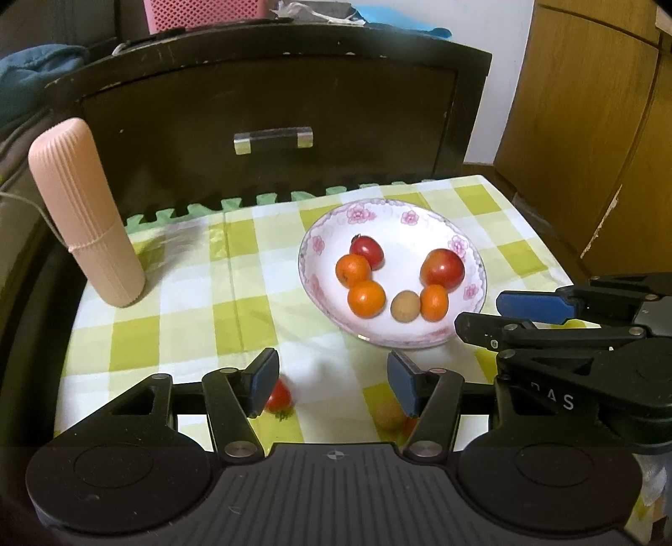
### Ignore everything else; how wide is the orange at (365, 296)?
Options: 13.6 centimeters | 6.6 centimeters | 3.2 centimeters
3.2 centimeters

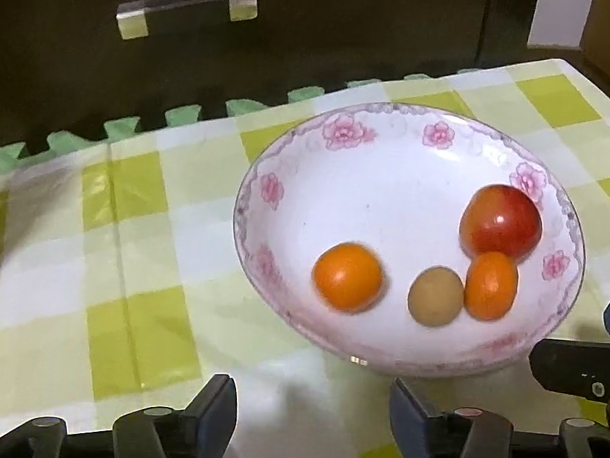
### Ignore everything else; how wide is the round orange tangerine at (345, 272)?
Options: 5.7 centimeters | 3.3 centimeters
3.3 centimeters

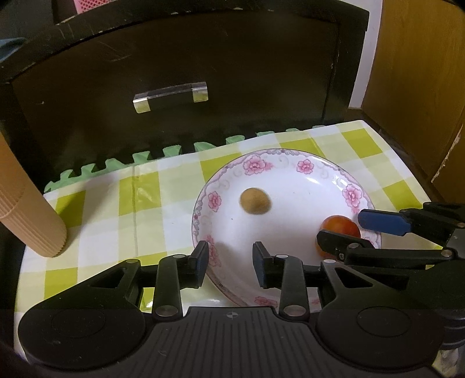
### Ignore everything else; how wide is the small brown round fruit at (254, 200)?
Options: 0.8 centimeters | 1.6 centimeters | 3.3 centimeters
3.3 centimeters

